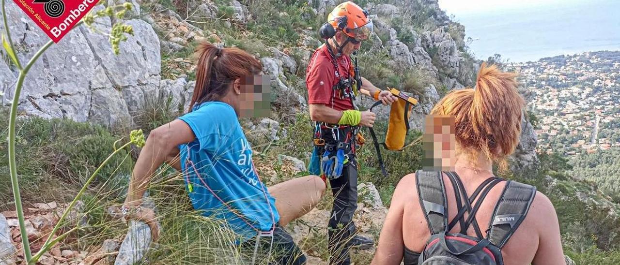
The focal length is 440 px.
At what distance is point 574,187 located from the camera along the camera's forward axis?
62.0ft

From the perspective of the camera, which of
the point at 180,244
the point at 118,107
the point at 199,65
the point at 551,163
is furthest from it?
the point at 551,163

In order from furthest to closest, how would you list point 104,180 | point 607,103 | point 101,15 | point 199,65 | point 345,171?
point 607,103
point 345,171
point 104,180
point 199,65
point 101,15

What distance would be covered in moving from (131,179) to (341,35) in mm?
2277

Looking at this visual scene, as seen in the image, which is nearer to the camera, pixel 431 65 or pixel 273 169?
pixel 273 169

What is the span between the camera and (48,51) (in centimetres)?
424

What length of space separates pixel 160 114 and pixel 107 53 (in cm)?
91

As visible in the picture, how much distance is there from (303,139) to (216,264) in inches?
160

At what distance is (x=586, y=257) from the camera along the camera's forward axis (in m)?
7.32

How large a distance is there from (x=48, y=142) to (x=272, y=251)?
214cm

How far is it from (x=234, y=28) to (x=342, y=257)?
341 inches

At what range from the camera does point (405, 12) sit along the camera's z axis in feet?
70.0

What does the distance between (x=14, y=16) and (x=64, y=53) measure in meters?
0.53

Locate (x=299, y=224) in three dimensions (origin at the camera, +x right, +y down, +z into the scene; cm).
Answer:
(-9, 78, 368)

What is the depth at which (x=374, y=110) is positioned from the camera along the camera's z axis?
10727 millimetres

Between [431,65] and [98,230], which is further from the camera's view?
[431,65]

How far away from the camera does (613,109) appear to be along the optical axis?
39.1 meters

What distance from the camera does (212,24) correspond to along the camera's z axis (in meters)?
9.76

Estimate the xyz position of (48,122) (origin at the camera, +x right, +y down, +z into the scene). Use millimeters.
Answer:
(-2110, -80, 3508)

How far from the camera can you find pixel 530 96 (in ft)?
7.70

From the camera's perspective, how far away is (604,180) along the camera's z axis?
25000 mm

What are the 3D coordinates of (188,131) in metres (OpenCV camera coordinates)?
(-0.58, 0.00, 2.08)

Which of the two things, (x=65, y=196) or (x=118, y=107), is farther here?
(x=118, y=107)
